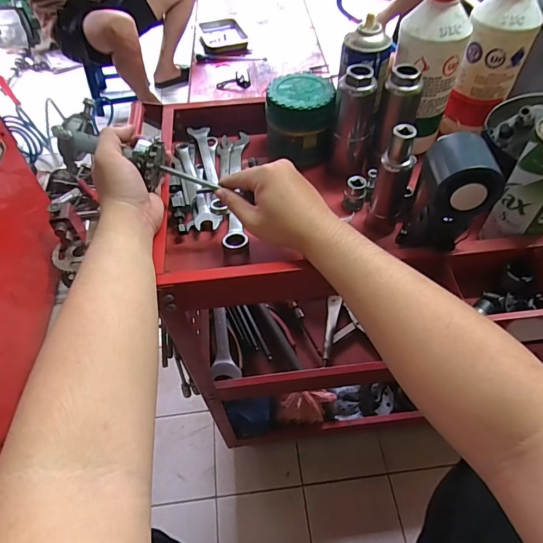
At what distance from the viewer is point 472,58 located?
56.3 centimetres

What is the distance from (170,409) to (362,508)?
0.527 meters

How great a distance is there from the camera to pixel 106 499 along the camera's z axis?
231 millimetres

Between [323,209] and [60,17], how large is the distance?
200.3 cm

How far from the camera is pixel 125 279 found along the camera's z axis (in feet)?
1.171

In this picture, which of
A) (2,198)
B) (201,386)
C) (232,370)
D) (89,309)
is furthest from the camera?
(2,198)

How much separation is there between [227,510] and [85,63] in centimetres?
191.9

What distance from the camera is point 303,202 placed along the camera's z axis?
425mm

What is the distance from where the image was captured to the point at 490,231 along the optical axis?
1.624 ft

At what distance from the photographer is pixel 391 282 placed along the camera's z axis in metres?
0.352

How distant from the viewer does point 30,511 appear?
0.210 m

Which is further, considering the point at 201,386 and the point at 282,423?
the point at 282,423

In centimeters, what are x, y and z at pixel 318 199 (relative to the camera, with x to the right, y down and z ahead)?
(5.1, -7.9, 44.1)

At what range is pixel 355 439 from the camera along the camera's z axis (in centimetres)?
100.8

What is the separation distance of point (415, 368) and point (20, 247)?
135.6 centimetres

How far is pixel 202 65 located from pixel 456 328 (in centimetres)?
208.1

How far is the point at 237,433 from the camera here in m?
0.898

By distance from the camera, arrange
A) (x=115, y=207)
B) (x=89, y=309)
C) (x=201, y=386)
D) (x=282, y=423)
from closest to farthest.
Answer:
(x=89, y=309) < (x=115, y=207) < (x=201, y=386) < (x=282, y=423)

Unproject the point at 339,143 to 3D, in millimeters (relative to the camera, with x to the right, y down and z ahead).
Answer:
(97, -182, 574)

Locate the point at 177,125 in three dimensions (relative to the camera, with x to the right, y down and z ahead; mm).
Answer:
(-157, -245, 676)

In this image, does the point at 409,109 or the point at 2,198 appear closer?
the point at 409,109

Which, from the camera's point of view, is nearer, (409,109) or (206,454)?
(409,109)

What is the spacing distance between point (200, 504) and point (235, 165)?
779 mm
